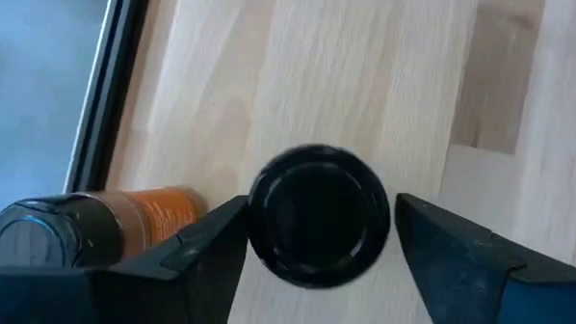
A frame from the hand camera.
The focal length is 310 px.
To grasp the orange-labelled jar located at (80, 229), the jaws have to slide left.
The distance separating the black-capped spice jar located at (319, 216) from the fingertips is 0.016 m.
